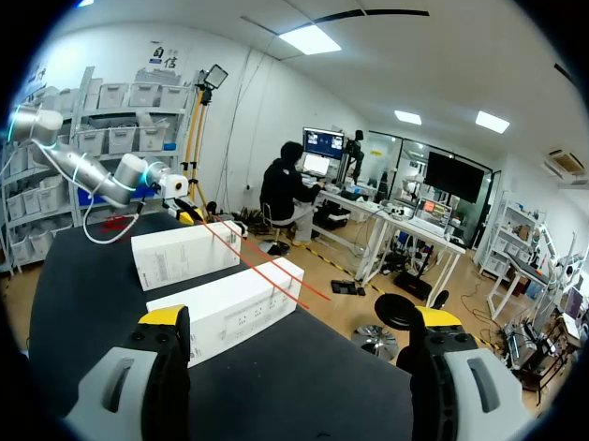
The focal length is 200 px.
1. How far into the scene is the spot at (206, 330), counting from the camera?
0.23 meters
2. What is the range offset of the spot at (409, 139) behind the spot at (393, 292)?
2.94 meters
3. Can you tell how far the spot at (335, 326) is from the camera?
1.30 meters
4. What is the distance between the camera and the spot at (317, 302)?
1.53 meters
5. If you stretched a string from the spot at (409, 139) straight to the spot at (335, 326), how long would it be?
5.57 meters
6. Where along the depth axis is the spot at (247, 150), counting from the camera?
2.79 meters
